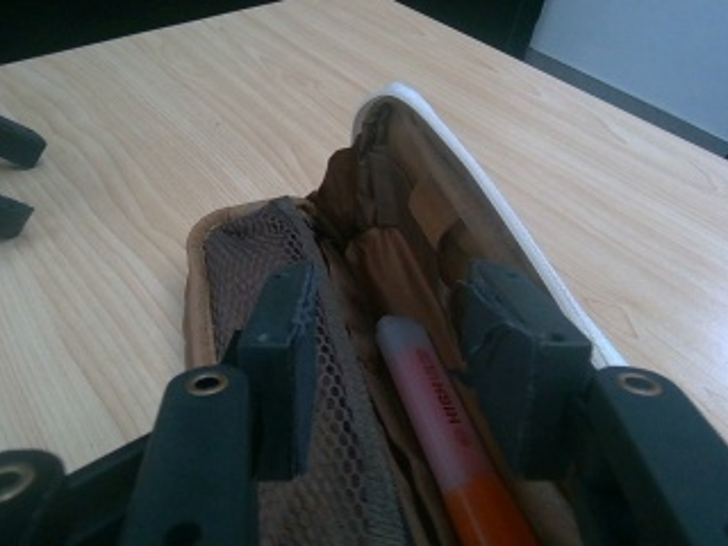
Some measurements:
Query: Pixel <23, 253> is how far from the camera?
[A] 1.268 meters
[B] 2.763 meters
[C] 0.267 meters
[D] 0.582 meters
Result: C
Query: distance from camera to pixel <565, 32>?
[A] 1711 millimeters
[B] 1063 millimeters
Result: A
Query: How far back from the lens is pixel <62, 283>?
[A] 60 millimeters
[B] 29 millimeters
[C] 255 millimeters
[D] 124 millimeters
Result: C
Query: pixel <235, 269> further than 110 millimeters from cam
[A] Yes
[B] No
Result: A
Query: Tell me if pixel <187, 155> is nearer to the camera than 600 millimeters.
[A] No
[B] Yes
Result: B
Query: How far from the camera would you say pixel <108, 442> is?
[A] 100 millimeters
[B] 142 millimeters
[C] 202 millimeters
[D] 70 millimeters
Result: C
